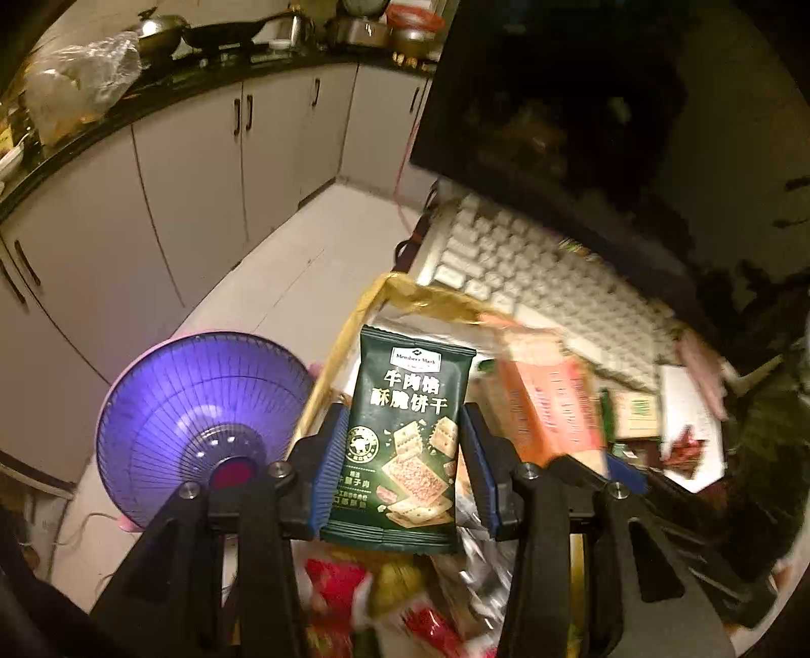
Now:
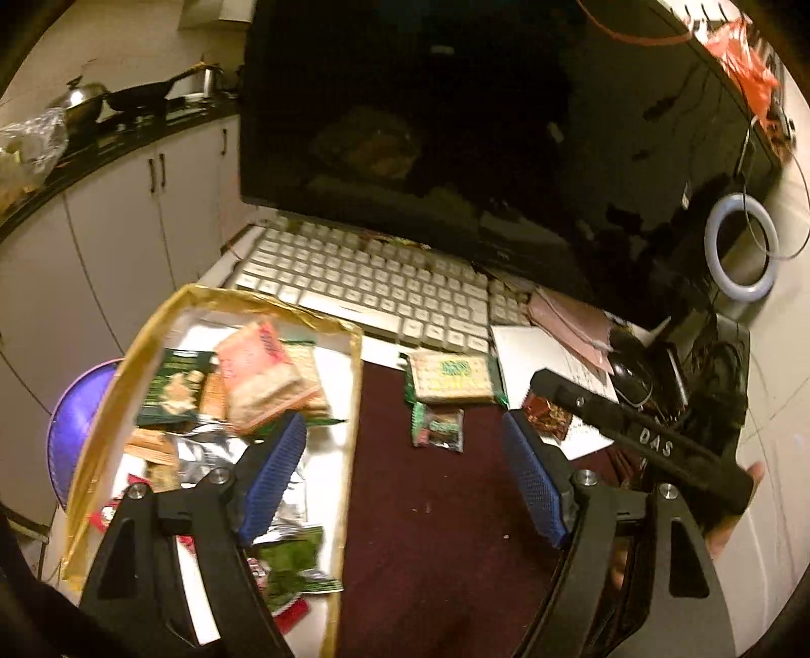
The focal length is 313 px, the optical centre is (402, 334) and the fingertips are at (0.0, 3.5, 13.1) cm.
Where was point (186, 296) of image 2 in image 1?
[383, 290]
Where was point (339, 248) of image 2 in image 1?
[539, 252]
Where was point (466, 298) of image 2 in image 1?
[640, 331]
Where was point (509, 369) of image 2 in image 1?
[670, 411]
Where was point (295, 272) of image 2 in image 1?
[503, 276]
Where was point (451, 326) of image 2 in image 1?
[631, 360]
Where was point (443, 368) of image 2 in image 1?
[633, 407]
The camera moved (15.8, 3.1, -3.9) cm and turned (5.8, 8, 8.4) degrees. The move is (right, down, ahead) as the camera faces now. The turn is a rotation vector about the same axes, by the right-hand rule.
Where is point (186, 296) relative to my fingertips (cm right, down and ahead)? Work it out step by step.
Same point in image 1: (383, 290)
Lens distortion: too large to triangulate
Depth by eye ≈ 23.8 cm
Right of the camera ≈ -20.0 cm
Down from the camera ≈ -3.5 cm
Offset = (right, down, depth) - fingertips = (-20.0, -3.5, 23.8) - (0.0, 3.5, 13.1) = (-20.0, -7.0, 10.7) cm
Between the fingers? no
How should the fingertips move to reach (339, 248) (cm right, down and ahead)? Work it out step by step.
Same point in image 1: (539, 252)
Lens distortion: too large to triangulate
Depth by eye ≈ 34.7 cm
Right of the camera ≈ -7.3 cm
Down from the camera ≈ -10.0 cm
Offset = (right, down, depth) - fingertips = (-7.3, -10.0, 34.7) - (0.0, 3.5, 13.1) = (-7.3, -13.5, 21.6) cm
Between the fingers? no
